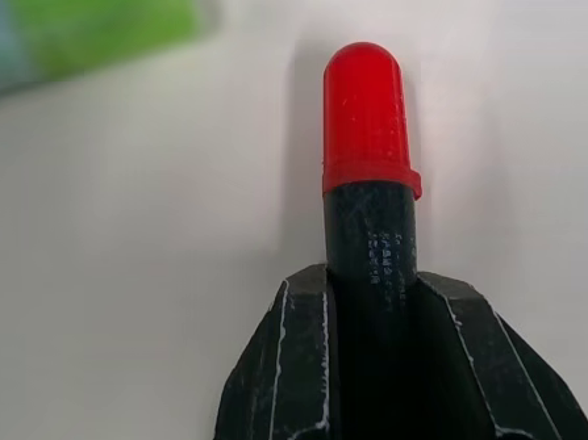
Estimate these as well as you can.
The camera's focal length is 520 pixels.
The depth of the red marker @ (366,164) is 4 inches.
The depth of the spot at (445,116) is 5 inches.
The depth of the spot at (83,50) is 4 inches.
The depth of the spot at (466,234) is 4 inches.
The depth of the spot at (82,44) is 4 inches.
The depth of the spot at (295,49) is 5 inches.
